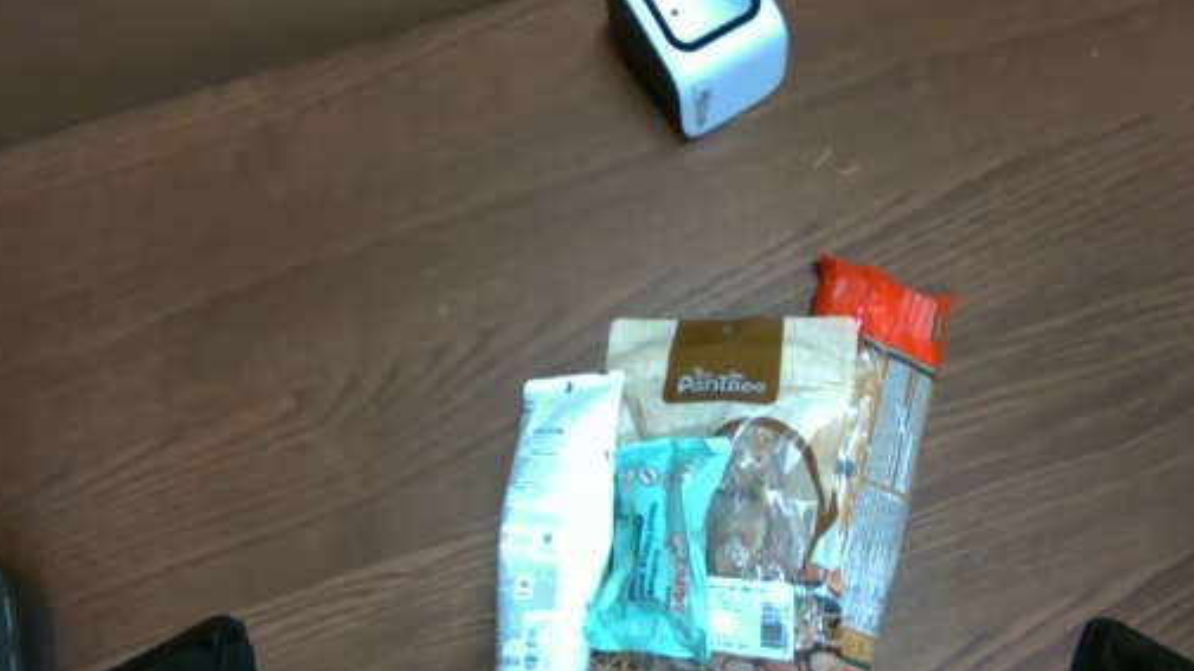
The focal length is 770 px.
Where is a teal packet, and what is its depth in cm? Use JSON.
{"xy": [650, 610], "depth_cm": 42.2}
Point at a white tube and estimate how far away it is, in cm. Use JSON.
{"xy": [560, 496], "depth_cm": 45.1}
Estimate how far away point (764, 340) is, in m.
0.481
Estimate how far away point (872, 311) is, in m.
0.475
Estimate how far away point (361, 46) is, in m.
0.583
